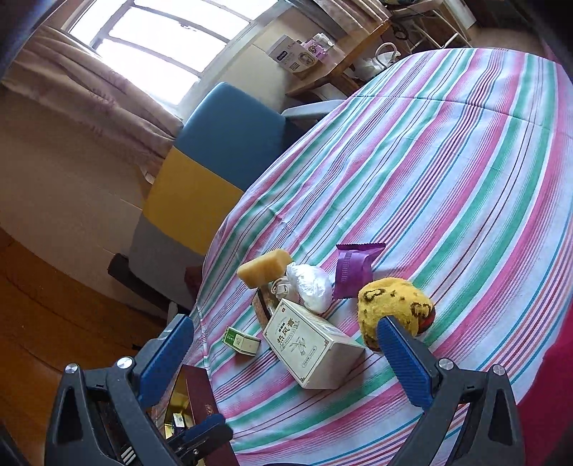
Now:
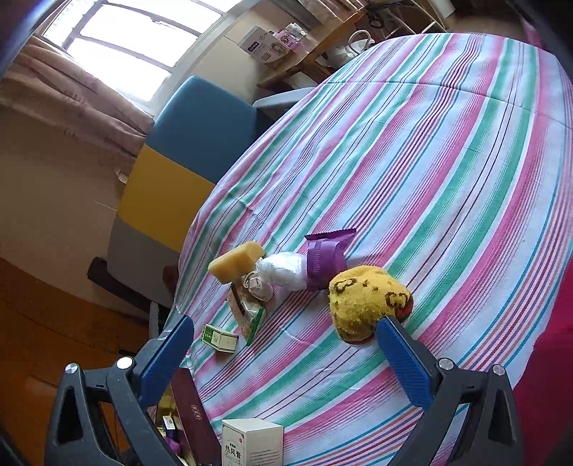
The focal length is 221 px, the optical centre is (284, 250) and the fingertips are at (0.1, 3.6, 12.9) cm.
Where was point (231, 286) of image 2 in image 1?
[258, 291]
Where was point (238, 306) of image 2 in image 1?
[264, 311]
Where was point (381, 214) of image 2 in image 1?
[408, 230]
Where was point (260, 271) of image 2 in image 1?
[288, 278]
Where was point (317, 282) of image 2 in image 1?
[344, 291]
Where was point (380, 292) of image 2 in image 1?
[406, 302]
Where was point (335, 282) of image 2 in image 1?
[365, 291]
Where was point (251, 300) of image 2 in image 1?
[277, 305]
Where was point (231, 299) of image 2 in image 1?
[257, 304]
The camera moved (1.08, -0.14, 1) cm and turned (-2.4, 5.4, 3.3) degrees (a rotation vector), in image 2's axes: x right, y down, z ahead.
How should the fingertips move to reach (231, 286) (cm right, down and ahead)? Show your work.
In image 1: (258, 291)
Lens distortion: small
With the camera's turn undone = (258, 291) rotated by (2.4, -5.4, -3.3) degrees = (239, 284)
Disparity in x = 239 - 231 = 8 px, too small to triangulate
Depth by eye ≈ 33.7 cm
Right of the camera ≈ -8.3 cm
Down from the camera ≈ 5.6 cm
Offset = (right, down, depth) - fingertips = (-8.3, 5.6, 33.7) - (0.1, 3.6, 12.9) = (-8.4, 2.0, 20.8) cm
Is that point where the fingertips would close? no
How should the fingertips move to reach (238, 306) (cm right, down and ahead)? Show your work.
In image 1: (264, 311)
Lens distortion: small
With the camera's turn undone = (264, 311) rotated by (2.4, -5.4, -3.3) degrees = (246, 303)
Disparity in x = 246 - 238 = 8 px, too small to triangulate
Depth by eye ≈ 29.8 cm
Right of the camera ≈ -6.4 cm
Down from the camera ≈ 7.8 cm
Offset = (right, down, depth) - fingertips = (-6.4, 7.8, 29.8) - (0.1, 3.6, 12.9) = (-6.5, 4.2, 16.9) cm
Is that point where the fingertips would close? no
